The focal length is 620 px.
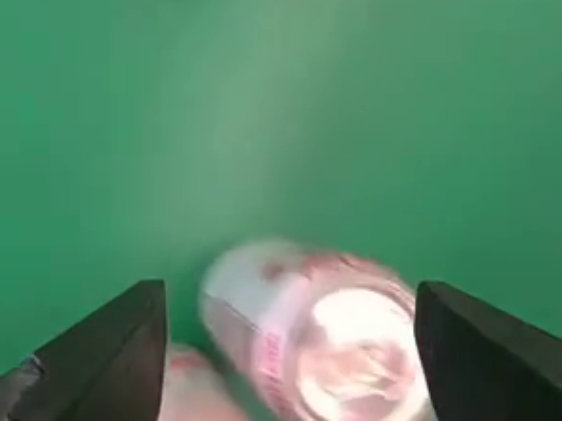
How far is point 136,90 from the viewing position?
0.29m

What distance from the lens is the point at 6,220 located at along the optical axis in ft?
0.91

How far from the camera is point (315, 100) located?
323 mm

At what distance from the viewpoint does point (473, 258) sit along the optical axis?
35.7 cm

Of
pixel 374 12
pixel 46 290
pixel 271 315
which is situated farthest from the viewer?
pixel 374 12

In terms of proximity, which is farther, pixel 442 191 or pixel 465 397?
pixel 442 191

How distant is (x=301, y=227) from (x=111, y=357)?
0.25 meters

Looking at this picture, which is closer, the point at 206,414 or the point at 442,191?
the point at 206,414

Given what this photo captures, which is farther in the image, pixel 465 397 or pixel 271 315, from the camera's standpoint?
pixel 271 315

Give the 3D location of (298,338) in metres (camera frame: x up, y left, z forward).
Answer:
(-0.041, -0.005, 0.198)

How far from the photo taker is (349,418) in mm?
202

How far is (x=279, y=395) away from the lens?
20.1cm

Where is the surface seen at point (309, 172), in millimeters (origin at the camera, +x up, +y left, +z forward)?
(20, -14, 324)

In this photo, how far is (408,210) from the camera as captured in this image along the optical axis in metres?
0.34

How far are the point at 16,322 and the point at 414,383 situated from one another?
0.596 ft

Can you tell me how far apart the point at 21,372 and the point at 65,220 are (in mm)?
229

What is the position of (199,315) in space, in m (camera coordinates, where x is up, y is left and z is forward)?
(-0.052, 0.041, 0.307)

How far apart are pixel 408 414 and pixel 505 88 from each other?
0.725 ft

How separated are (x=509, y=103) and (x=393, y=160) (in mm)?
81

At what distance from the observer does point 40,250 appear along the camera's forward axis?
0.926 ft

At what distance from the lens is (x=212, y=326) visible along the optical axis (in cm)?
28.7

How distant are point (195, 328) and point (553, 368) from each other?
0.25 m

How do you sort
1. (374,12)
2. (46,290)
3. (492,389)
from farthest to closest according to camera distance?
(374,12) > (46,290) > (492,389)
